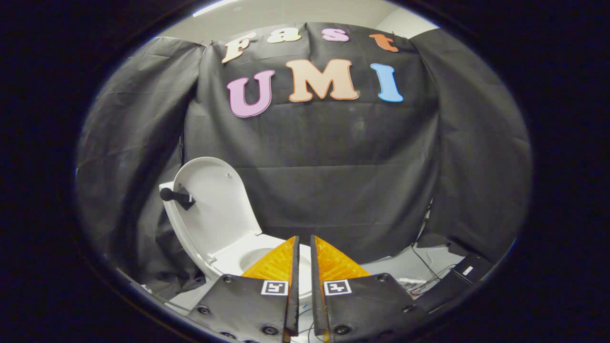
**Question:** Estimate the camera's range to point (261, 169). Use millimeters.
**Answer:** 792

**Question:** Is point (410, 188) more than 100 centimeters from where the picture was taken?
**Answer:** No.

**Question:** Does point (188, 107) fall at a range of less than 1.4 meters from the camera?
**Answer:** Yes.

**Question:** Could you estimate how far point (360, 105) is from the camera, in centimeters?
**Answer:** 66.1

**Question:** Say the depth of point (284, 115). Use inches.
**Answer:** 27.8

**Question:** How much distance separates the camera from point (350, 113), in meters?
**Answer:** 0.676

